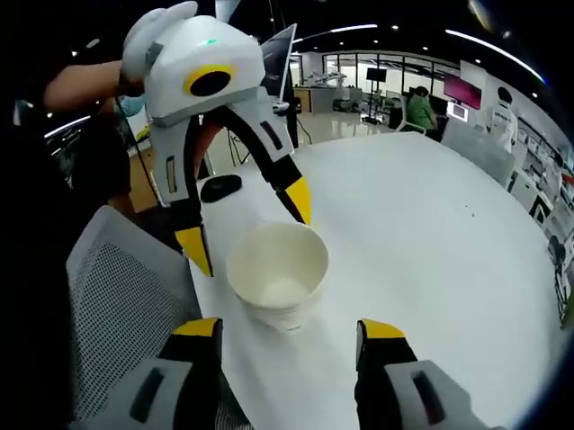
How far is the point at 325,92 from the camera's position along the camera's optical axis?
4.01 meters

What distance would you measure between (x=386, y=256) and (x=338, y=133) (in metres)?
3.22

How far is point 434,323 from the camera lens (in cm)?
16.3

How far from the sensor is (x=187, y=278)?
270 millimetres

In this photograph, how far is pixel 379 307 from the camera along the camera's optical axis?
0.20 m

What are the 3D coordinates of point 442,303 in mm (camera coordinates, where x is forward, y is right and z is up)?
(180, 224, -121)

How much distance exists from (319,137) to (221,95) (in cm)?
306.2

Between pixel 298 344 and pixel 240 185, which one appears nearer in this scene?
pixel 298 344

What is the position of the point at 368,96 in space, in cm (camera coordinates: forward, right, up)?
(412.8, 220.6, 331.2)

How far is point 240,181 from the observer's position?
0.42 meters

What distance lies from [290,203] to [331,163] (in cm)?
37.1

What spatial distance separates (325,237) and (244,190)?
218 mm

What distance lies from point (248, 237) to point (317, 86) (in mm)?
5288

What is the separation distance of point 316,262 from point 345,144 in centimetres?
57.2

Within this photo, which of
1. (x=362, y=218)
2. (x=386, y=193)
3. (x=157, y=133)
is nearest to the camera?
(x=157, y=133)

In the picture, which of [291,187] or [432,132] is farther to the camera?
[432,132]

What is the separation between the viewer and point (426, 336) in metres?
0.15

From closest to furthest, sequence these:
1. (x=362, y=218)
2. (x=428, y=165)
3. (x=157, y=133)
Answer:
(x=157, y=133), (x=362, y=218), (x=428, y=165)

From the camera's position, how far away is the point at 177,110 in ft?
0.31

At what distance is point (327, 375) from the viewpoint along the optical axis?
0.14 meters

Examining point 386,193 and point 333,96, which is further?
point 333,96

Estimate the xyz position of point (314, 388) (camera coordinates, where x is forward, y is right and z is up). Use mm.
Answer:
(133, 29, -178)

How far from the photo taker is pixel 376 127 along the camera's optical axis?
3482mm
